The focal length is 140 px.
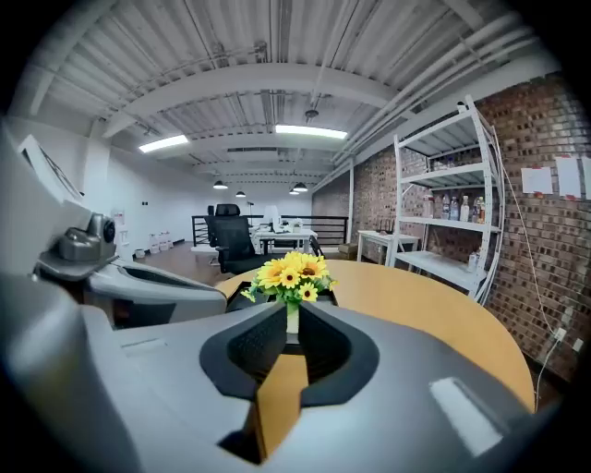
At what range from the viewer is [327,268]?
707 mm

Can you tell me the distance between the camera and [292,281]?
0.803ft

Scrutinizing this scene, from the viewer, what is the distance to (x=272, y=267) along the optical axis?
302mm

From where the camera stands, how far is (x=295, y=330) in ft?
0.892

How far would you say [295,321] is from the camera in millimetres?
271

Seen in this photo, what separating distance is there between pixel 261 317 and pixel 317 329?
45 mm

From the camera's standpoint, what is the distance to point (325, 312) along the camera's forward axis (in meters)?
0.086

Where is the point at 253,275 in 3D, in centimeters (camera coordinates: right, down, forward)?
(-19.0, 18.9, 60.4)

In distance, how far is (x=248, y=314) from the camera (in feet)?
0.210

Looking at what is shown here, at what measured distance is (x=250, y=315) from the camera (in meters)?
0.064

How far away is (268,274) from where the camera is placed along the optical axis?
28.9cm

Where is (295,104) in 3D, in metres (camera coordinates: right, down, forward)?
(0.014, -2.339, 1.973)

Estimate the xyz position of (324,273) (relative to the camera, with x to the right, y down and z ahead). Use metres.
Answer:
(0.061, 0.082, 0.278)
